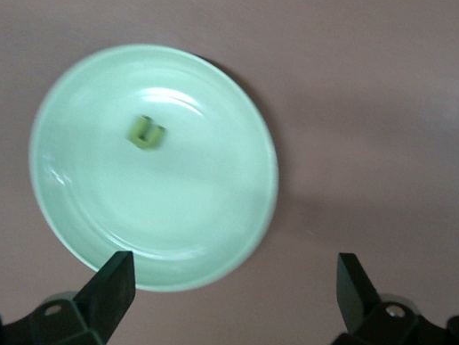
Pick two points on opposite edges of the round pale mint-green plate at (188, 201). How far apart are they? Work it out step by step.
Physical size ~ 20.1 cm
Edges: (36, 117), (271, 215)
Size in pixels = sqrt((271 - 36)**2 + (215 - 117)**2) = 255 px
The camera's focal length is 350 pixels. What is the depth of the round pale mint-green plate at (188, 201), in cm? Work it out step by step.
Depth = focal length * physical size / size in pixels = 350 * 20.1 / 255 = 27.6 cm
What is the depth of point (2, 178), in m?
0.310
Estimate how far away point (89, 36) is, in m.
0.282
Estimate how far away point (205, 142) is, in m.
0.285
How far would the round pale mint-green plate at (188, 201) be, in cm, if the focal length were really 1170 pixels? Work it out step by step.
Depth = focal length * physical size / size in pixels = 1170 * 20.1 / 255 = 92.2 cm
